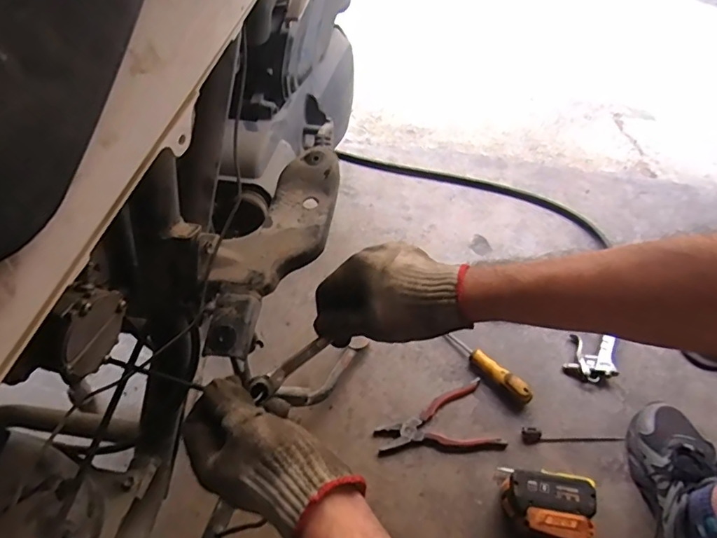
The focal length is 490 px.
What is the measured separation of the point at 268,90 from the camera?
637 mm

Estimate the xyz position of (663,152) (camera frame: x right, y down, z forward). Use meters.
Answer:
(0.905, -0.346, 1.467)

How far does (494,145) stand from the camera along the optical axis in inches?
51.13

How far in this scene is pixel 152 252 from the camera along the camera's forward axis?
405mm

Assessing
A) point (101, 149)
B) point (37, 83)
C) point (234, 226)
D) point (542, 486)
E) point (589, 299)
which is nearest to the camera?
point (37, 83)

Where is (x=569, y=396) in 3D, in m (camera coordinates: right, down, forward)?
(0.350, 0.211, 0.820)

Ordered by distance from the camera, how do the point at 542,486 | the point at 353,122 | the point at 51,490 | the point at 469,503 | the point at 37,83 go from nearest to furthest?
the point at 37,83, the point at 51,490, the point at 542,486, the point at 469,503, the point at 353,122

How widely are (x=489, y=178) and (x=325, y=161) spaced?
76.1 cm

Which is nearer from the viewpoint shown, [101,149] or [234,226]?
[101,149]

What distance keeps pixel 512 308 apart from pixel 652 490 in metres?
0.527

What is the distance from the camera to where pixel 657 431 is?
2.378ft

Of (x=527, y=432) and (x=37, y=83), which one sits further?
(x=527, y=432)

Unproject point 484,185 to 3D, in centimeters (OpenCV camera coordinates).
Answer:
(29.6, -19.4, 115.8)

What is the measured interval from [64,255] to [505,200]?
100.7 cm

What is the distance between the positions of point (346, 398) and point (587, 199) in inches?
28.48

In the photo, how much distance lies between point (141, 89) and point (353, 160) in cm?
95.6

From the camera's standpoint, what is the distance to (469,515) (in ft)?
2.343

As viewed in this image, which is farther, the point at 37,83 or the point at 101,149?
the point at 101,149

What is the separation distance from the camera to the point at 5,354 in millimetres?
242

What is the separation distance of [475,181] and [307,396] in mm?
676

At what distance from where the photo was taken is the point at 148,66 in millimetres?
277

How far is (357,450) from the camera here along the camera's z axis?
76.0cm

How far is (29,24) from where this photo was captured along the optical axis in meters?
0.211
